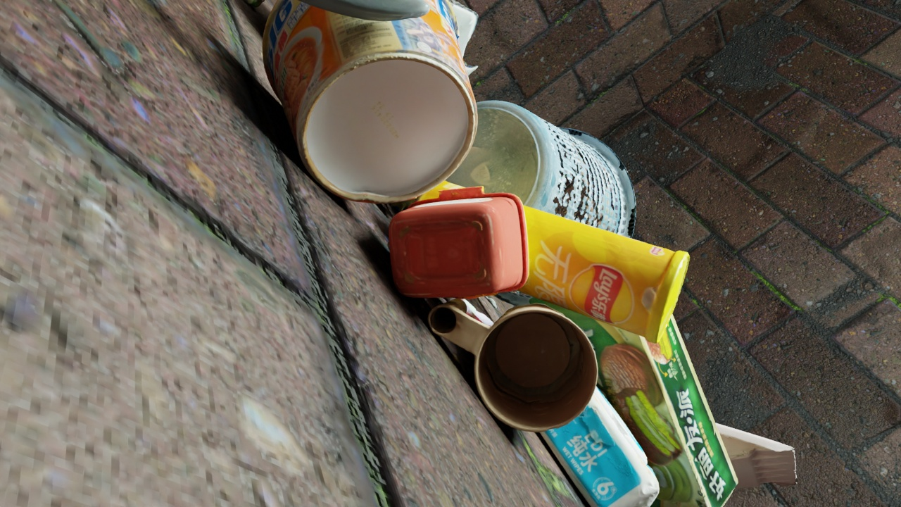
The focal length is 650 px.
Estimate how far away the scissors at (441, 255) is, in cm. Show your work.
Edges: (388, 244), (492, 244)
Actual size across the line of sight ~ 10.0 cm
Size in the image = 492 - 388 = 104 px
Depth = focal length * actual size / size in the image = 650 * 10.0 / 104 = 62.5 cm
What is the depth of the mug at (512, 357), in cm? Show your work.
Edges: (430, 329), (582, 330)
Actual size across the line of sight ~ 11.6 cm
Size in the image = sqrt((582 - 430)**2 + (330 - 329)**2) = 152 px
Depth = focal length * actual size / size in the image = 650 * 11.6 / 152 = 49.6 cm
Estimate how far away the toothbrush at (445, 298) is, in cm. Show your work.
Edges: (392, 238), (485, 325)
Actual size across the line of sight ~ 11.1 cm
Size in the image = sqrt((485 - 392)**2 + (325 - 238)**2) = 127 px
Depth = focal length * actual size / size in the image = 650 * 11.1 / 127 = 56.8 cm
